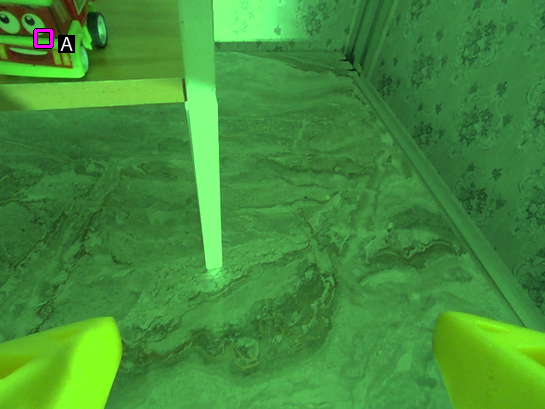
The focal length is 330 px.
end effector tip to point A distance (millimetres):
120
